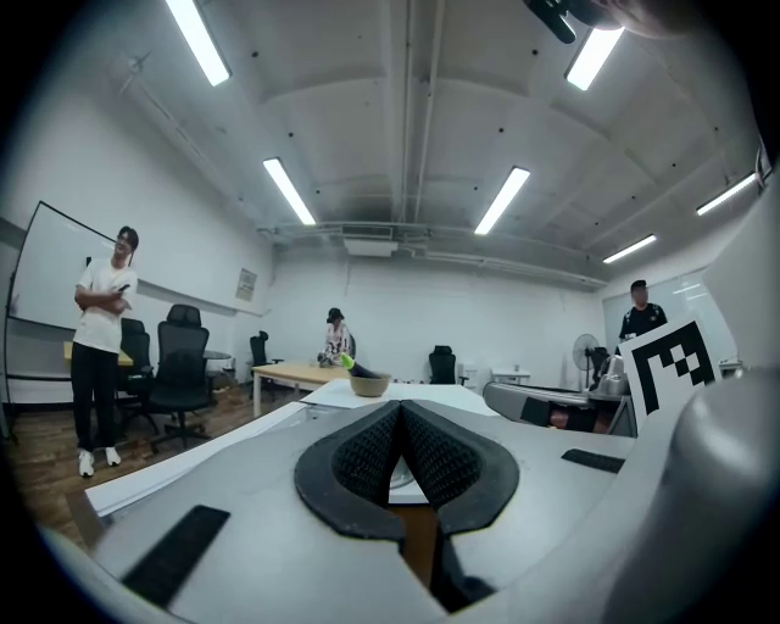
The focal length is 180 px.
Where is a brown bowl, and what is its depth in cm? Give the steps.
Pixel: (363, 386)
Opposite edges: (352, 388), (388, 383)
Span in pixels = sqrt((388 - 352)**2 + (388 - 383)**2) = 36 px
True span ~ 8.9 cm
Depth = focal length * true span / span in pixels = 180 * 8.9 / 36 = 44.5 cm
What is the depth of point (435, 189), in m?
2.679
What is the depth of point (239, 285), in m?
2.816
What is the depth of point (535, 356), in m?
3.357
